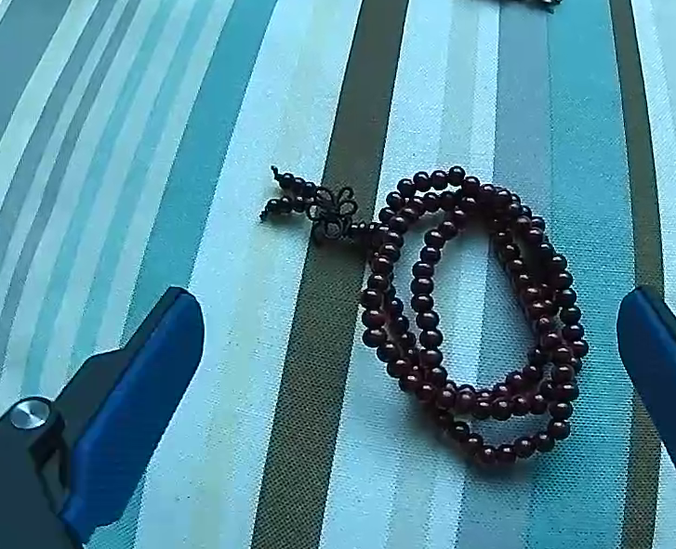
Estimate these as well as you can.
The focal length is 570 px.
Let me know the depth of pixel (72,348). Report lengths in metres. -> Maybe 0.166 metres.
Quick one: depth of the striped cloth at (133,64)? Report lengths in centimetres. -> It's about 20.0 centimetres away.
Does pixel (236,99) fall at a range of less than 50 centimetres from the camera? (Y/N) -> Y
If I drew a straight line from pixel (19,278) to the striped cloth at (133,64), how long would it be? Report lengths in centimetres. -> Close to 9.2 centimetres.
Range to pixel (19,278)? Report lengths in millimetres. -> Roughly 178 millimetres from the viewpoint.
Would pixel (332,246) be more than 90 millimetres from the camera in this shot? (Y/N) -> Y
